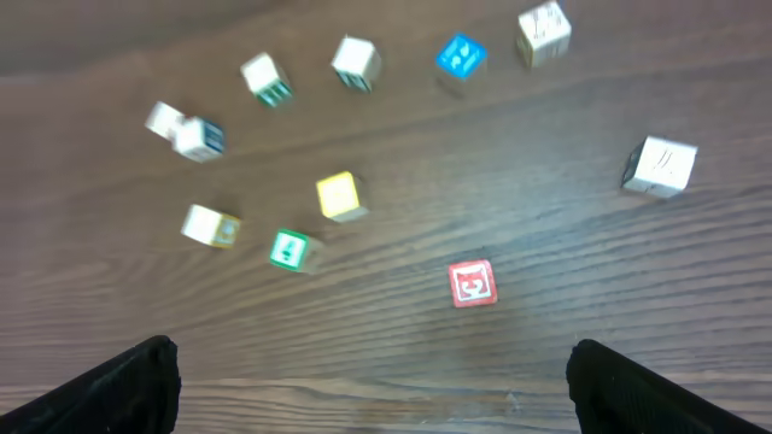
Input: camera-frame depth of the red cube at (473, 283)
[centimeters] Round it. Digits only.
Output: 27
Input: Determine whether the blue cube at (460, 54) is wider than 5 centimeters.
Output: no
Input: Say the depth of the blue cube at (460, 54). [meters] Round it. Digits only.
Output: 0.31
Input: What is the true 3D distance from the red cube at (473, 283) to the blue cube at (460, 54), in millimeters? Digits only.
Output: 179
